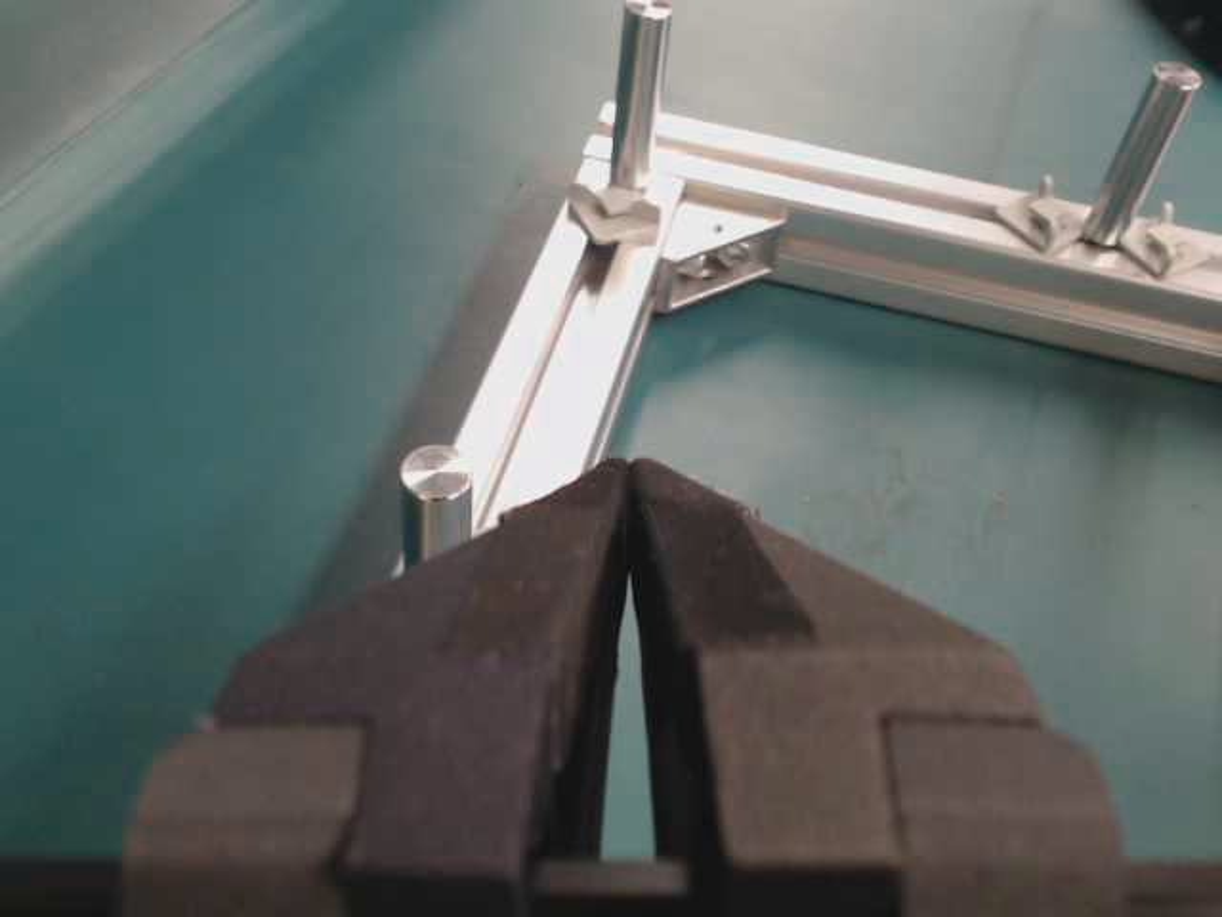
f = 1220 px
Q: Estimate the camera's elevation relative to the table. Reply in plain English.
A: The camera is at 23.2 cm.
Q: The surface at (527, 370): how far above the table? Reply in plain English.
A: Its height is 2.6 cm.
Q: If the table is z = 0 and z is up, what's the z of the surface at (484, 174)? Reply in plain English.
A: Its height is 0.0 cm.
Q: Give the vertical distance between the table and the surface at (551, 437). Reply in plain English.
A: Its height is 2.5 cm.
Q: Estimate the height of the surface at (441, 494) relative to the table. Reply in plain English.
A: Its height is 8.1 cm.
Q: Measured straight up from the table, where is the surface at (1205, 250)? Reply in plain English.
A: It's 3.1 cm up.
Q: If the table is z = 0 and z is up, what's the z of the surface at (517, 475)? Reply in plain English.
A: Its height is 2.5 cm.
